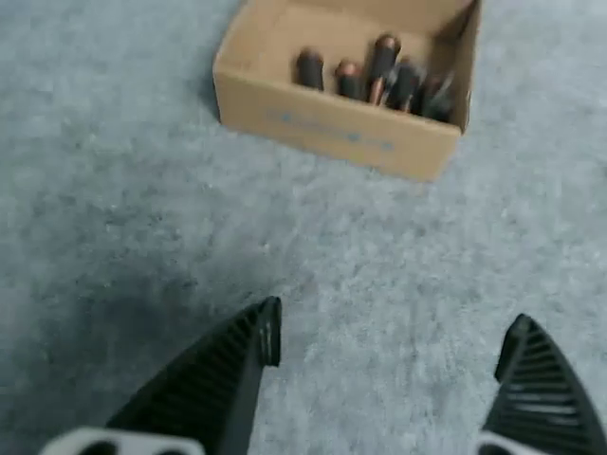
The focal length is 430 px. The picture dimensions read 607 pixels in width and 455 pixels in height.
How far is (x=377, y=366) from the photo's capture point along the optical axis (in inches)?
8.76

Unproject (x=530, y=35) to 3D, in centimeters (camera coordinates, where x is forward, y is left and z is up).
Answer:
(36.0, -18.1, 16.2)

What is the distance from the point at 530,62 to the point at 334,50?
0.159 metres

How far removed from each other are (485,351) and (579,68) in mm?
259

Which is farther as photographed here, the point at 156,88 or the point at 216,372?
the point at 156,88

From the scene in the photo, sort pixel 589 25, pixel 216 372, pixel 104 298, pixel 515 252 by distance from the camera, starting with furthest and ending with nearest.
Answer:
pixel 589 25 → pixel 515 252 → pixel 104 298 → pixel 216 372

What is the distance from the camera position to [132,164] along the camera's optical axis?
26.6cm

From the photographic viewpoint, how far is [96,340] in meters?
0.216

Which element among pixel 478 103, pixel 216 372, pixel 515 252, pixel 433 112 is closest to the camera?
pixel 216 372

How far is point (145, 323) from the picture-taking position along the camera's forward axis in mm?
221

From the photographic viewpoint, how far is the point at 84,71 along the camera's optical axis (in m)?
0.298

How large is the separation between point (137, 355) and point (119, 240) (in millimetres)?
67

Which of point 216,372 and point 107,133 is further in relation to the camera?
point 107,133

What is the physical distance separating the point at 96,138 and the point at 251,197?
0.107m

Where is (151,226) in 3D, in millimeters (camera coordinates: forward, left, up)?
(248, 94, 1)

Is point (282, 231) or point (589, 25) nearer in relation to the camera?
point (282, 231)

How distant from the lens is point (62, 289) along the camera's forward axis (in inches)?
8.93

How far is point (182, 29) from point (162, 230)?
0.172m

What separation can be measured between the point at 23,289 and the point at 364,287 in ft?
0.598

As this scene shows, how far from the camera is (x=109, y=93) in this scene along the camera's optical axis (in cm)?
29.0

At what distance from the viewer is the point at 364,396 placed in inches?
8.47

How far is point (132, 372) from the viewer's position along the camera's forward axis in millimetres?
210

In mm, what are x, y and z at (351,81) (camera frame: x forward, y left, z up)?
(302, -26, 103)
